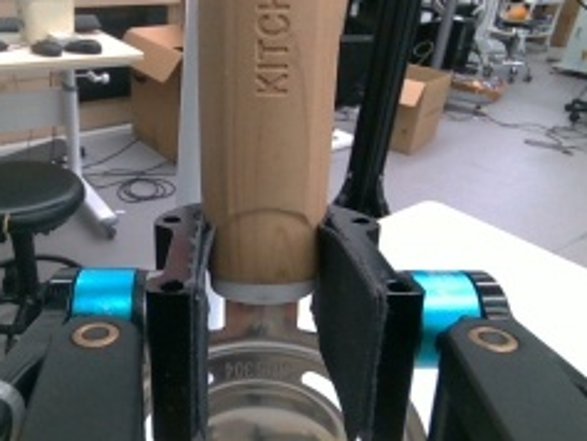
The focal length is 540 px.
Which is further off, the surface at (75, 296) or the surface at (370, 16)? surface at (370, 16)
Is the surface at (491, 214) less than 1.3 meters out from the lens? no
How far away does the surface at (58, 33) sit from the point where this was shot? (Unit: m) 1.52
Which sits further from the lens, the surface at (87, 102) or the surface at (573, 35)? surface at (573, 35)
